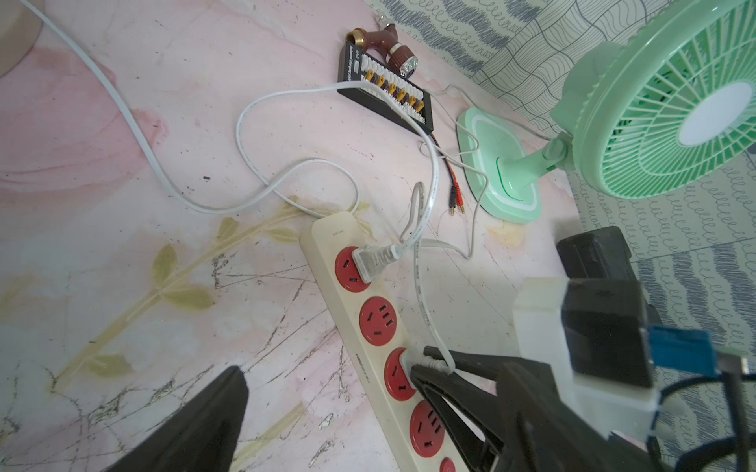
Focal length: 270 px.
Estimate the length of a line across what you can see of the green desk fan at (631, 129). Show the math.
Real span ≈ 19.9 cm
Edge pixels: (590, 51), (664, 192)
Span in pixels = √((664 − 590)² + (192 − 51)²) = 159 px
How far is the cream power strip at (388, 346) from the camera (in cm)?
22.7
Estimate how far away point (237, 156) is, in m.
0.230
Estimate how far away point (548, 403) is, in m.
0.074
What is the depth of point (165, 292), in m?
0.177
